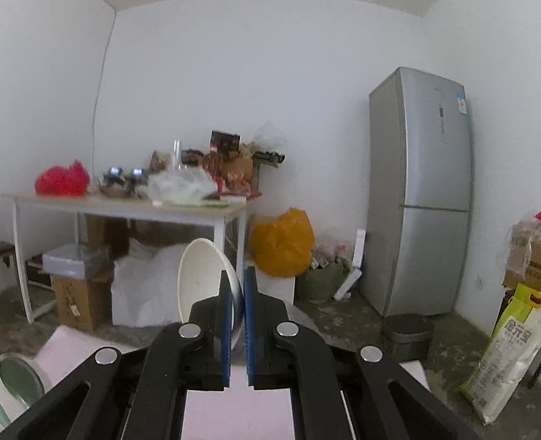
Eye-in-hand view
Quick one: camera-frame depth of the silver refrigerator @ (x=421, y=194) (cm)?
146.2cm.
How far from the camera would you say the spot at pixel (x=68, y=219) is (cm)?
179.7cm.
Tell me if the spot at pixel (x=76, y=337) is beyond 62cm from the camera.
No.
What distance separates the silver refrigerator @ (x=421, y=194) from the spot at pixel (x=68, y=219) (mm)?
2619mm.
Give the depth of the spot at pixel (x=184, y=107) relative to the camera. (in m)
2.030m.
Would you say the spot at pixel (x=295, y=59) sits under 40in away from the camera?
No.
